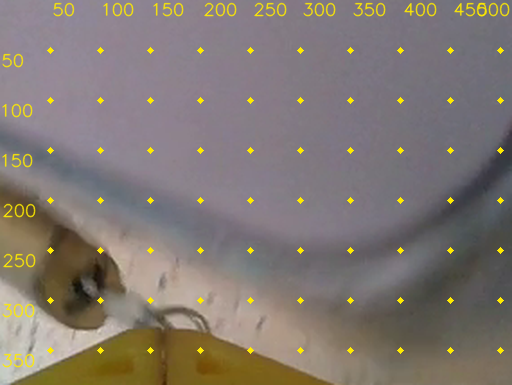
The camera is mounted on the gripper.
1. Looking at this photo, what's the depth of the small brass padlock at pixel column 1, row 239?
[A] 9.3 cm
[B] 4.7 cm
A
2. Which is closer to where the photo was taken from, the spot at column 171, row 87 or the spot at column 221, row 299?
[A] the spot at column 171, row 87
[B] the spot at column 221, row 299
A
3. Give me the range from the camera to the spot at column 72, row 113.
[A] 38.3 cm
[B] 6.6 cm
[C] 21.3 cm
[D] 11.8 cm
B
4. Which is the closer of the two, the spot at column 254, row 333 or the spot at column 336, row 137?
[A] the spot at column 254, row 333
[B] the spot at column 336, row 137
B
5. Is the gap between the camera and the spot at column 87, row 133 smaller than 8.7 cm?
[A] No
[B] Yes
B
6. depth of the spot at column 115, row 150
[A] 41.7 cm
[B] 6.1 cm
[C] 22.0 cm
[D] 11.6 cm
B
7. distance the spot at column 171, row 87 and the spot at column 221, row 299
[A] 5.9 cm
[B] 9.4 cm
B
